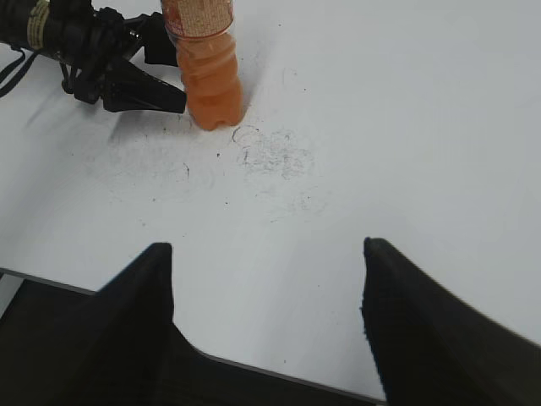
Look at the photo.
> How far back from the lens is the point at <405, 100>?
45.6 centimetres
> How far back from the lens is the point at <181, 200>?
38.9 centimetres
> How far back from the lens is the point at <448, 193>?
38.7 centimetres
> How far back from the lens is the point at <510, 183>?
39.1 centimetres
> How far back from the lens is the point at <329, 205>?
38.3 centimetres
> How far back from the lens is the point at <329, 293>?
33.6 centimetres
